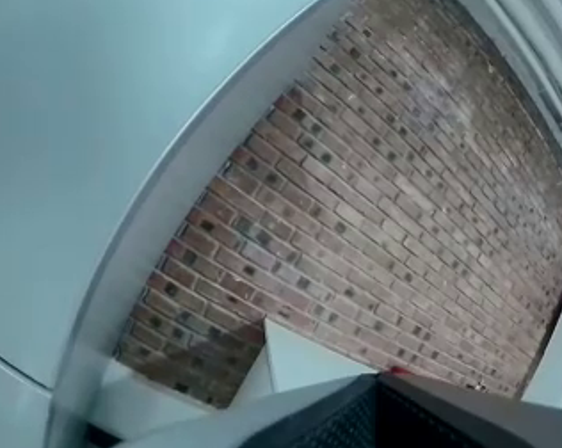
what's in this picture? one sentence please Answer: a tilted, slightly blurry close view of a brown and reddish brick surface with smooth pale panels around it and a dark textured gripper part at the bottom.
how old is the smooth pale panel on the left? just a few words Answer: can't tell from the photo
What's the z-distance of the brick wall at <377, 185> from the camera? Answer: 95.8 centimetres
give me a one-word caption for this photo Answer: bricks
